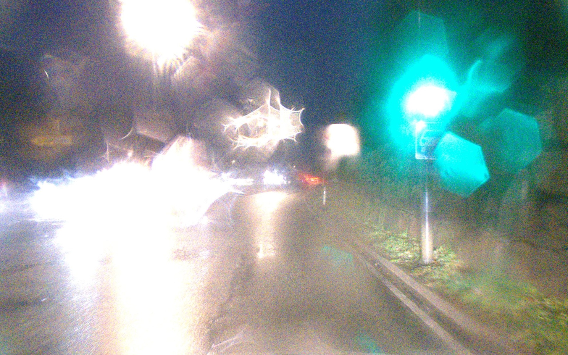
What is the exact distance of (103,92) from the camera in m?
17.3

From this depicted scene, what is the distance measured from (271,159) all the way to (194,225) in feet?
173

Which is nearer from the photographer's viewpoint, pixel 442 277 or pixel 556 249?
pixel 556 249

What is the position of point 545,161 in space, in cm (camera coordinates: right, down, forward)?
(302, -15, 562)

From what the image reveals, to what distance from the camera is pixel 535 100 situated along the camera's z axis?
6.02m

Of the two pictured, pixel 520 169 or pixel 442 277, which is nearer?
pixel 520 169

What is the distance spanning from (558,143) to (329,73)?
17403 mm

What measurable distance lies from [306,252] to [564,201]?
19.2 ft

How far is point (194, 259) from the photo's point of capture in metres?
9.26

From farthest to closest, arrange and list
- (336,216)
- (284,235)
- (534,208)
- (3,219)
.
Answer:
(336,216) → (3,219) → (284,235) → (534,208)

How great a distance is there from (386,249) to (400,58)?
3.85 meters

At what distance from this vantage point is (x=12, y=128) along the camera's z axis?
16471 mm

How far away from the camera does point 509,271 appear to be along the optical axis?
6.22 m

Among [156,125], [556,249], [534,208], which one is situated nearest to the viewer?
[556,249]

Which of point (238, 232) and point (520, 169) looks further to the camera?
point (238, 232)

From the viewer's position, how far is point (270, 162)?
226 feet

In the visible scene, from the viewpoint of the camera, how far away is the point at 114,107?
1759 cm

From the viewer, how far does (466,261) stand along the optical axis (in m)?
7.52

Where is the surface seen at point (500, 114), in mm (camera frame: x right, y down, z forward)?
(3130, -843, 7060)

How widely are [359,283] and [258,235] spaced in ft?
21.6

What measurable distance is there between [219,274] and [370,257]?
2662mm

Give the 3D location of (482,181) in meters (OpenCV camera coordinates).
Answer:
(3.17, 0.10, 7.79)

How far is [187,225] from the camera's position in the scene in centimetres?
1648
